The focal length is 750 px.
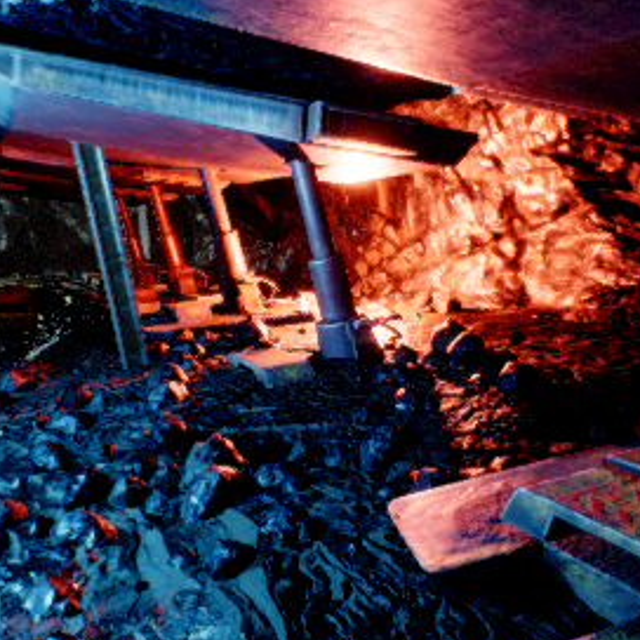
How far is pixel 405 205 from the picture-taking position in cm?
835

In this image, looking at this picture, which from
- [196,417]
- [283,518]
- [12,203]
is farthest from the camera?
[12,203]

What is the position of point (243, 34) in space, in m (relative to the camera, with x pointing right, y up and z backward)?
(-0.35, 1.33, -3.52)

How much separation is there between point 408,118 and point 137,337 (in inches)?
109

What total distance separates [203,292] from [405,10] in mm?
8333

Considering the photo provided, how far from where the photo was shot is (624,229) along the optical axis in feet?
19.0

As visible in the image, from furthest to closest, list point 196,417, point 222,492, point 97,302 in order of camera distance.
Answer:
point 97,302 → point 196,417 → point 222,492

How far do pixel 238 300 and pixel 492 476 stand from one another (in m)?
5.00

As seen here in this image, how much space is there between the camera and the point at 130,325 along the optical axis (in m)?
5.89

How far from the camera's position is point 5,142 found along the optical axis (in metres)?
7.34

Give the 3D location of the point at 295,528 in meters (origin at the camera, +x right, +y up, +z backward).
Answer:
(-0.10, -0.81, -2.91)

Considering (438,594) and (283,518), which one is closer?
(438,594)

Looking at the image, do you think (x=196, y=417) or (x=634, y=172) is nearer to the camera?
(x=196, y=417)

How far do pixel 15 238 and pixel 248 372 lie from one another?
16.0 m

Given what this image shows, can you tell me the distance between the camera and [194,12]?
2.38 meters

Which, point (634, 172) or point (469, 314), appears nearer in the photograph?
point (634, 172)

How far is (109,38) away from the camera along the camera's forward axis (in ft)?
12.3

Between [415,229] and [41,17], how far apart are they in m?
5.31

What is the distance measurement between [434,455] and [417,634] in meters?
1.42

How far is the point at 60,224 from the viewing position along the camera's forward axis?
20305 mm

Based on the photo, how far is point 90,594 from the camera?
2.72 m

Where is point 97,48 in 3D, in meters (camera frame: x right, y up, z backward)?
(-1.15, 1.40, -3.93)

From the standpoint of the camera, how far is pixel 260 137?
438 cm
